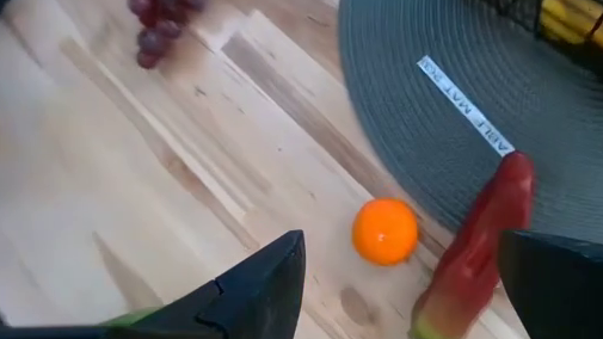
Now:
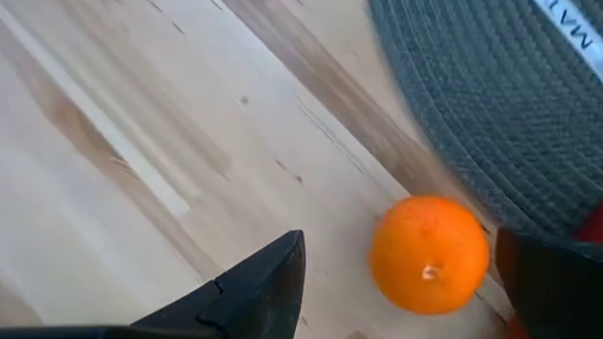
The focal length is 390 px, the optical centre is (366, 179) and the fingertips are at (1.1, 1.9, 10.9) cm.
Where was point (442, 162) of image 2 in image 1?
[393, 179]
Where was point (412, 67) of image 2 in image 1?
[375, 127]
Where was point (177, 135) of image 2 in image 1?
[240, 172]
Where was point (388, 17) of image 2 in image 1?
[360, 99]
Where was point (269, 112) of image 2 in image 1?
[293, 156]
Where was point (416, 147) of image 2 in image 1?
[378, 171]
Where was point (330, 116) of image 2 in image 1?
[329, 156]
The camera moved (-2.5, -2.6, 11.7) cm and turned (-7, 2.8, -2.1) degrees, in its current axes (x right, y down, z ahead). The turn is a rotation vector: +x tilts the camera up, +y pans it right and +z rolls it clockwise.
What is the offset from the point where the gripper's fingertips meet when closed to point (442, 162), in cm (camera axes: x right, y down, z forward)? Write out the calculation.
Match in image 1: (393, 179)
Lens distortion: small
Corrected for the turn = (393, 179) rotated by (7, -2.8, 2.1) degrees = (375, 132)
Shift in x = 375 - 442 = -67 px
Pixels from centre = 375 - 366 = 9 px
Depth = (focal length * move right - pixels from centre * move ahead) / shift = (390 * (-2.5) - 9 * 11.7) / (-67) = (-975 - 105.3) / (-67) = -1080.3 / (-67) = 16.1 cm
Right of the camera = (x - centre x) * depth / focal length = (442 - 366) * 16.1 / 390 = 3.1 cm
Down from the camera = (y - centre y) * depth / focal length = (162 - 179) * 16.1 / 390 = -0.7 cm
From the fingertips = (right, down, depth) - fingertips = (3.1, -0.7, 16.1) - (1.1, 1.9, 10.9) = (2.0, -2.6, 5.2) cm
If I closed now, would that point be between the fingertips? no
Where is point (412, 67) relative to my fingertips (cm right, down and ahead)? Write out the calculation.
Match in image 1: (375, 127)
Lens distortion: small
Corrected for the turn = (375, 127) rotated by (7, -2.8, 2.1) degrees = (359, 77)
Shift in x = 359 - 412 = -53 px
Pixels from centre = 359 - 366 = -7 px
Depth = (focal length * move right - pixels from centre * move ahead) / shift = (390 * (-2.5) - (-7) * 11.7) / (-53) = (-975 - (-81.9)) / (-53) = -893.1 / (-53) = 16.9 cm
Right of the camera = (x - centre x) * depth / focal length = (412 - 366) * 16.9 / 390 = 2.0 cm
Down from the camera = (y - centre y) * depth / focal length = (67 - 179) * 16.9 / 390 = -4.9 cm
From the fingertips = (right, down, depth) - fingertips = (2.0, -4.9, 16.9) - (1.1, 1.9, 10.9) = (0.9, -6.8, 6.0) cm
If I closed now, would that point be between the fingertips? no
